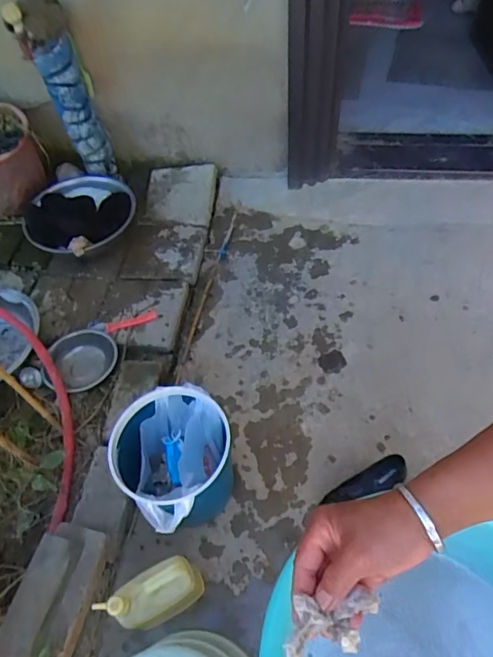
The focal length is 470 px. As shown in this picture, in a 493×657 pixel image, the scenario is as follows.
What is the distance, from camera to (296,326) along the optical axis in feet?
4.423

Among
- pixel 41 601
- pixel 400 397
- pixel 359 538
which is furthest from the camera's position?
pixel 400 397

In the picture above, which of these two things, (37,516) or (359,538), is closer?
(359,538)

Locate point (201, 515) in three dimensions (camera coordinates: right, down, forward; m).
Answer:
(-0.103, 0.429, 1.069)

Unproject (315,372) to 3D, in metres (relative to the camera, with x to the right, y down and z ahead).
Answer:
(0.186, 0.120, 1.262)

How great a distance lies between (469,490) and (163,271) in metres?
1.232

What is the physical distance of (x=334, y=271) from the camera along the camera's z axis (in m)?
1.459

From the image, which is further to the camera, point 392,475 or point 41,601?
point 392,475

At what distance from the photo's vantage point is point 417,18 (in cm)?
236.7

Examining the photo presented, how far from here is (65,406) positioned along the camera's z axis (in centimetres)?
117.5

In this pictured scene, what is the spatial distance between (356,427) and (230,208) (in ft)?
2.883

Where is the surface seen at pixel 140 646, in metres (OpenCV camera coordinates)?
(-0.212, 0.639, 0.936)

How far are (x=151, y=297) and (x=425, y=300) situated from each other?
2.659 feet

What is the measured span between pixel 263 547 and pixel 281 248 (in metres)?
0.906

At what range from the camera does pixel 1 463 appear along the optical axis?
93.3cm

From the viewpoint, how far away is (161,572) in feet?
2.700

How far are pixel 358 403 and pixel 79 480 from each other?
71.0cm

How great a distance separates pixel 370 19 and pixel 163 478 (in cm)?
226.3

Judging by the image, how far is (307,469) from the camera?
1.109 m

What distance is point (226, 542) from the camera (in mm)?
1039

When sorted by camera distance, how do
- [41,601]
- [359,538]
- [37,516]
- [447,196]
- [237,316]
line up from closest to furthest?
[359,538], [41,601], [37,516], [237,316], [447,196]

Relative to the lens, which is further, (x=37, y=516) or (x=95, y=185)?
(x=95, y=185)

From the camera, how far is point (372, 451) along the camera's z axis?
1.126 meters
